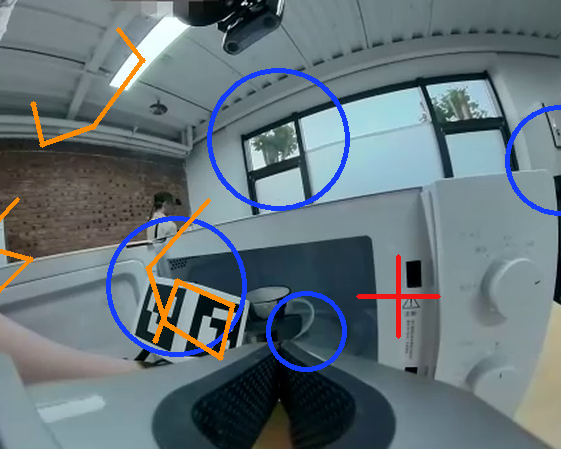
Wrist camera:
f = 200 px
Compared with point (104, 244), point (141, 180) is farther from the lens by 60 centimeters.
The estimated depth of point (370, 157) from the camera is 234 centimeters.
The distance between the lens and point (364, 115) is 234 centimeters.
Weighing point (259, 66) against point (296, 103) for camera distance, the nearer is point (259, 66).
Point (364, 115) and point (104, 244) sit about 377 centimeters from each other.
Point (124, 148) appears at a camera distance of 250 centimeters.
